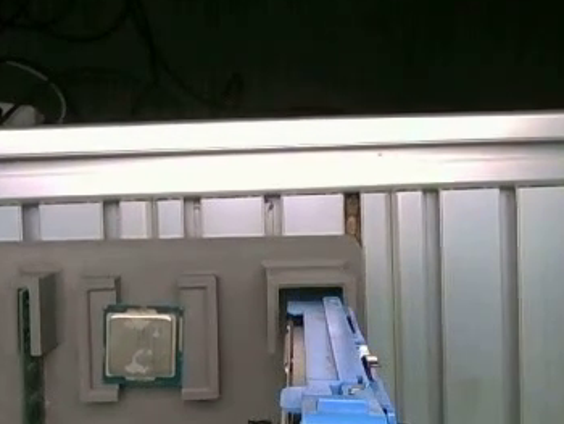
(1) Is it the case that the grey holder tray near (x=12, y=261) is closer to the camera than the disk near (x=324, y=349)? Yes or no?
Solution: no
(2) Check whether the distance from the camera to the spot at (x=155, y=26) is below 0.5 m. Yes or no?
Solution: no
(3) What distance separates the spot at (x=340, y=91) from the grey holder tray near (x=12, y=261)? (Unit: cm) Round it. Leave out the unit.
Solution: 90
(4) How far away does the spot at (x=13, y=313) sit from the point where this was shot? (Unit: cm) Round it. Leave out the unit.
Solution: 31
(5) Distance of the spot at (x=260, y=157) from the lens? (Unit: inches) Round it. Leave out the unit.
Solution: 13
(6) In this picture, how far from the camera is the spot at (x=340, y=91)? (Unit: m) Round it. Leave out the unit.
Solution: 1.15
